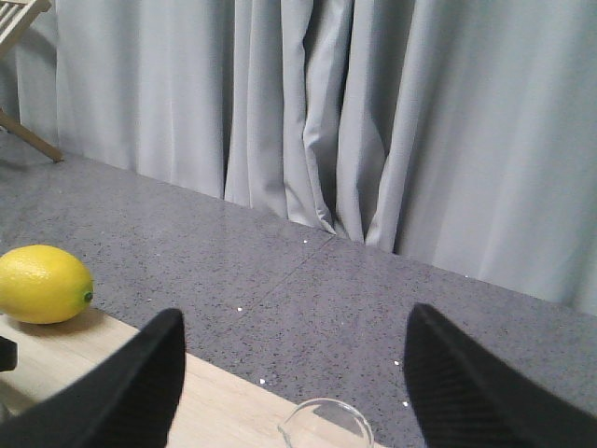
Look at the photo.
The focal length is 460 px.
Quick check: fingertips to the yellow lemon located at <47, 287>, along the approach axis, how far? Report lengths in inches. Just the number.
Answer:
8.8
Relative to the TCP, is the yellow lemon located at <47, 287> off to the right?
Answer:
Nope
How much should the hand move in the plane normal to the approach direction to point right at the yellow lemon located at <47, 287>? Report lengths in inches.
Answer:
left 7.8, down 4.3
